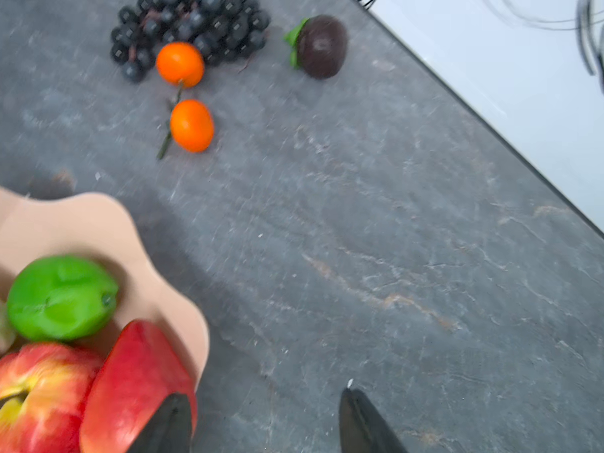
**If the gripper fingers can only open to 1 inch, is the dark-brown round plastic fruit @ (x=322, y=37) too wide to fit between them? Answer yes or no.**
Yes

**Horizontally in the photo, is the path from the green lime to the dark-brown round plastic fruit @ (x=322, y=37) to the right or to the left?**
Right

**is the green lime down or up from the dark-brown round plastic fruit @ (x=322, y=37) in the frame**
Down

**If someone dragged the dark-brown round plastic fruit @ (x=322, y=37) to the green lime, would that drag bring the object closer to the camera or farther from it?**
Closer

